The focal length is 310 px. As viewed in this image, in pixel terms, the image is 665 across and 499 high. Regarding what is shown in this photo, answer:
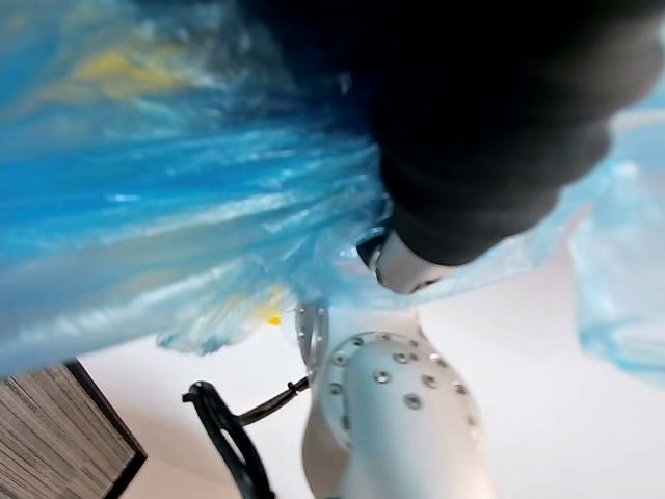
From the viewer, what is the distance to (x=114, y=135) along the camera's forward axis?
3.37 inches

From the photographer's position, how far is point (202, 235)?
112mm

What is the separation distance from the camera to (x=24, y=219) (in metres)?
0.092

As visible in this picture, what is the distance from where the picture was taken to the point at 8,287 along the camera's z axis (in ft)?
0.318

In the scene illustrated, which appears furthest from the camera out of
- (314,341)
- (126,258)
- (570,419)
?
(570,419)

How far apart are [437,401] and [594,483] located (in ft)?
1.621

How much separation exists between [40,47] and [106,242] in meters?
0.054

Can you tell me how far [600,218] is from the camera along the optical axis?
0.748 feet

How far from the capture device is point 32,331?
0.104 metres

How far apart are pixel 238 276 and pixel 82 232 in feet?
0.172

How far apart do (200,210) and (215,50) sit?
0.047m

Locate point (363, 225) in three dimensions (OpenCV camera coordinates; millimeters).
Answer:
(7, -12, 115)

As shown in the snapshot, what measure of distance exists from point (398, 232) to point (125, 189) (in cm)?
8.4

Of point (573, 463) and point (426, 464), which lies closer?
point (426, 464)

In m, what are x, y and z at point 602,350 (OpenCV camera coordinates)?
(0.256, 0.092, 0.312)

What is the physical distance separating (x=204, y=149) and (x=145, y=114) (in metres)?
0.016

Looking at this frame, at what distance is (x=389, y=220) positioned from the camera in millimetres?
110

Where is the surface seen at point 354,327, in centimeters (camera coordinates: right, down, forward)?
(0.5, 3.1, 14.0)

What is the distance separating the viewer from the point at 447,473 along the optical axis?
10.5cm

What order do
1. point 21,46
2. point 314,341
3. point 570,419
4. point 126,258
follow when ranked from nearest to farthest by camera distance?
point 21,46
point 126,258
point 314,341
point 570,419

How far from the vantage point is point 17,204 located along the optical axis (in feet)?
0.293

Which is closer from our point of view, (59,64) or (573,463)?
(59,64)
